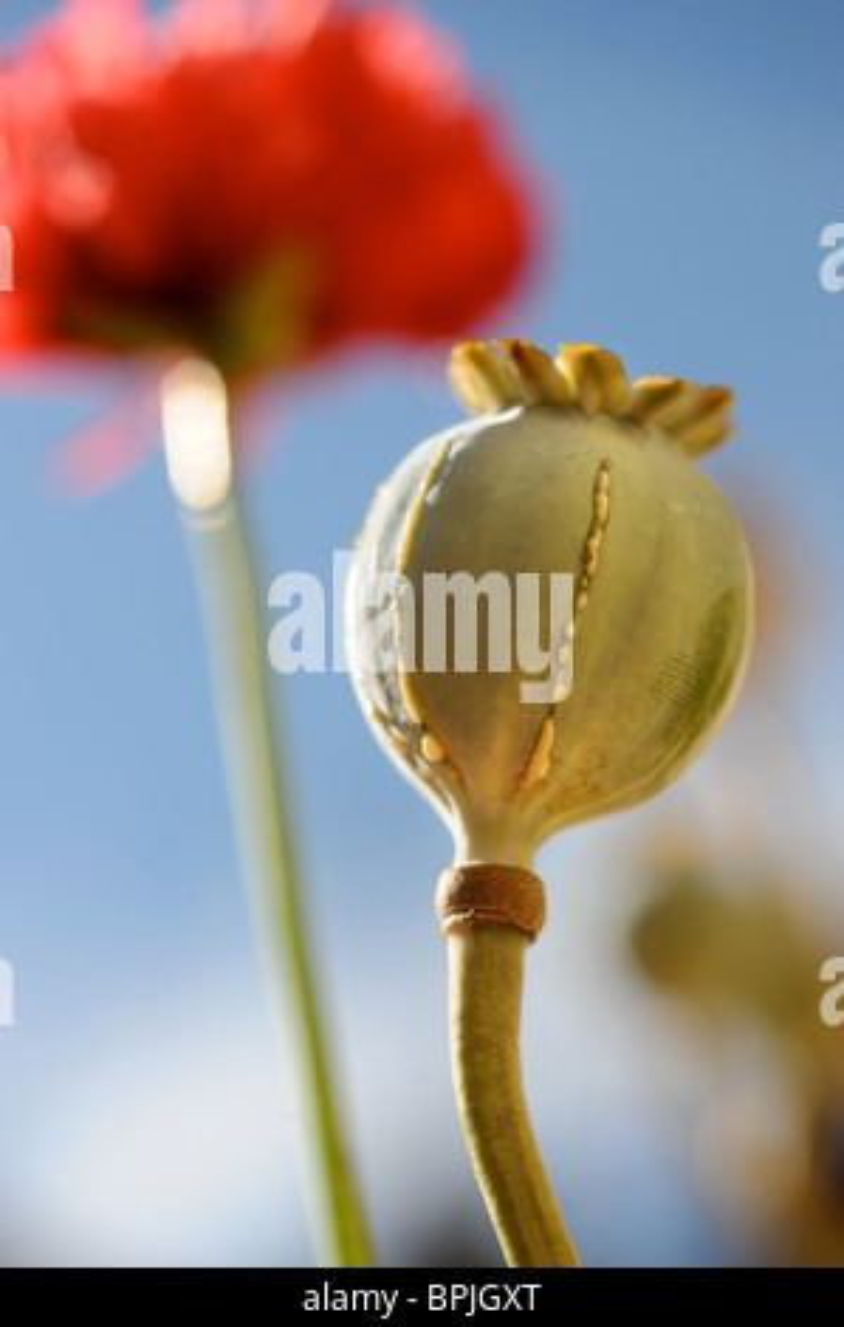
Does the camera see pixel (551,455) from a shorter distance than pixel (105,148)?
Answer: Yes
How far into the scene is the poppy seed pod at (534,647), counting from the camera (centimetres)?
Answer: 26.1 centimetres
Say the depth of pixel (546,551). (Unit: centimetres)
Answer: 26.4 centimetres
